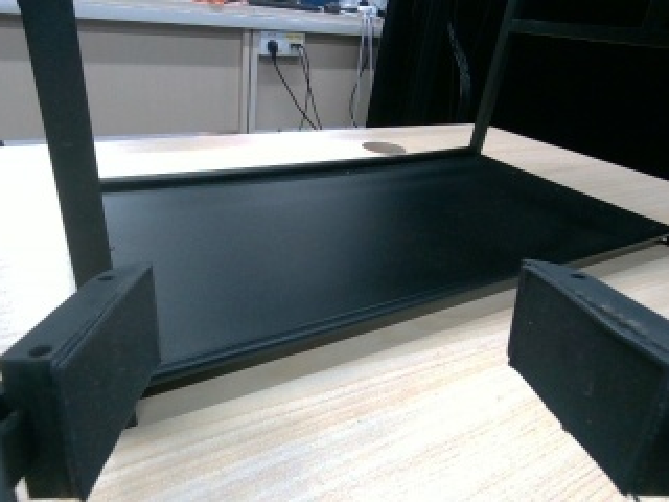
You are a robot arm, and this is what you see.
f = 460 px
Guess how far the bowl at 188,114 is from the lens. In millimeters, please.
I can't spot any bowl.
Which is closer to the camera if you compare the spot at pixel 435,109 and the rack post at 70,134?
Pretty sure it's the rack post at 70,134.
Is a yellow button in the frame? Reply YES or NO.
NO
